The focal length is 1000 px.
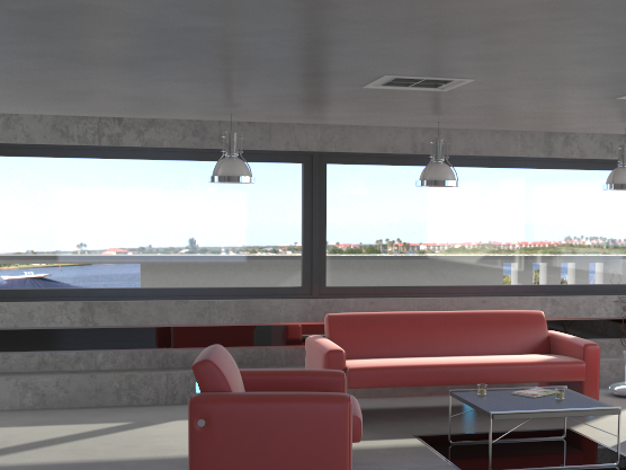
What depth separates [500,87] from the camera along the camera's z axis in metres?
6.38

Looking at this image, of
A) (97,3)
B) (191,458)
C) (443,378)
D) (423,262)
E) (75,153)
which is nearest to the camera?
(97,3)

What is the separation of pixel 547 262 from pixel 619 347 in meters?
1.26

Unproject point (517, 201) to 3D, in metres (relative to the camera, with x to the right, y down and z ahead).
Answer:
(2.21, -0.37, 10.71)

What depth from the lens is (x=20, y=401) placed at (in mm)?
9380

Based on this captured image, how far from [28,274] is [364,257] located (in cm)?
332

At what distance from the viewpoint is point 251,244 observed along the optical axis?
10.2 m

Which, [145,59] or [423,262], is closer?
[145,59]

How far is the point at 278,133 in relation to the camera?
33.1 ft

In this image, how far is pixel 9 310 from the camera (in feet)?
31.7

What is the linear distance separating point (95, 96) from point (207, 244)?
10.1 feet

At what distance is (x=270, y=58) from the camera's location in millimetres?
5381

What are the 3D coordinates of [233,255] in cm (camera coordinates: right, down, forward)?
(-80, 21, 1018)

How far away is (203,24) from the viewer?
4.47 m

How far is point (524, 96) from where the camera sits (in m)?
6.82

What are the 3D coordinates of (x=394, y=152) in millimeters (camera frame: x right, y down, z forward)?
(842, -842, 10306)

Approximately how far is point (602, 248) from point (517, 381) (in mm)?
2785

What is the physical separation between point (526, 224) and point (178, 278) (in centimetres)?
376

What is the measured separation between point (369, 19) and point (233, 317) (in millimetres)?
6096

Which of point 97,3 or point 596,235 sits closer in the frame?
point 97,3

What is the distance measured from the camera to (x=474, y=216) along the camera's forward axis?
1063cm

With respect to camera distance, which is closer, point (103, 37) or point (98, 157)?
point (103, 37)

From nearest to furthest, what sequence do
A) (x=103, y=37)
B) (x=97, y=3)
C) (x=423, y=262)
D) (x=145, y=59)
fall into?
(x=97, y=3), (x=103, y=37), (x=145, y=59), (x=423, y=262)
